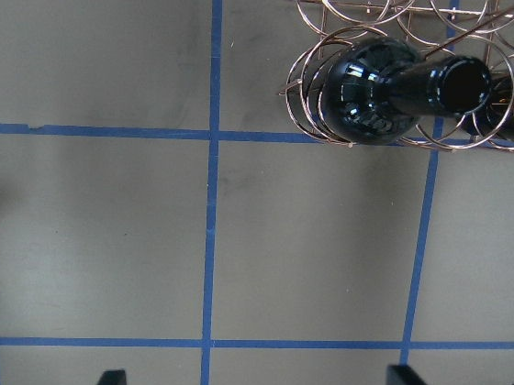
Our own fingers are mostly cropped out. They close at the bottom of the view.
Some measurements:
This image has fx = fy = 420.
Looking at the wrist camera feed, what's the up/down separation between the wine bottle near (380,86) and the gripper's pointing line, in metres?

up: 0.130 metres

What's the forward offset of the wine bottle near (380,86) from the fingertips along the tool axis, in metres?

0.109 metres

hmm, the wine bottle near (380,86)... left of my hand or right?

right

